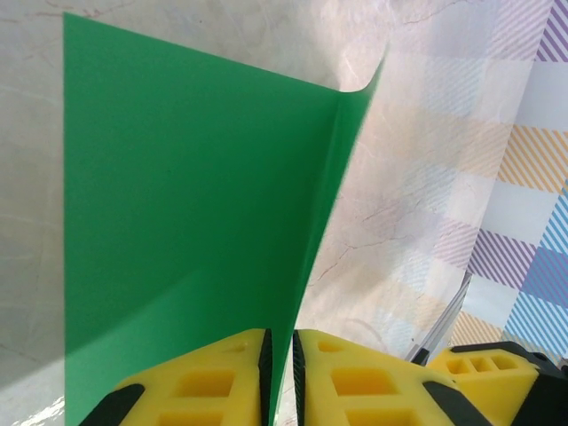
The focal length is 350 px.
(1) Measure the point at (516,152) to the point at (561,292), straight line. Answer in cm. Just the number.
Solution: 22.8
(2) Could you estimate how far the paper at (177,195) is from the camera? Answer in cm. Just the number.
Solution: 9.4
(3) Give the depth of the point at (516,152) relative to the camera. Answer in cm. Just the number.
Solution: 51.5
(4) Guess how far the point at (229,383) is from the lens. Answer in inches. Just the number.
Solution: 2.7
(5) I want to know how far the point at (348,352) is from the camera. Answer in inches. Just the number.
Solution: 2.9
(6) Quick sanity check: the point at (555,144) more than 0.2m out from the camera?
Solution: Yep.
